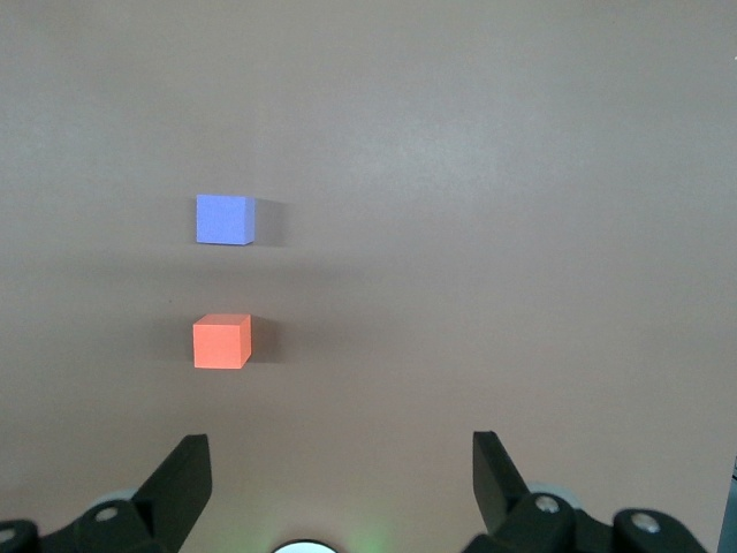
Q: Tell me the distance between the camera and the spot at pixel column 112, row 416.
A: 26.0 inches
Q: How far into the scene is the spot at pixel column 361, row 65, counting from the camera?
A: 23.0 inches
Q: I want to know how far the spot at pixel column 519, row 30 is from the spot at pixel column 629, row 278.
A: 14.9 inches
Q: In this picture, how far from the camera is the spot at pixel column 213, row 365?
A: 23.2 inches
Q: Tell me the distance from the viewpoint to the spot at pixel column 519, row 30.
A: 22.9 inches
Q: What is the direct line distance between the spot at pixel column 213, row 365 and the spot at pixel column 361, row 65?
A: 17.4 inches
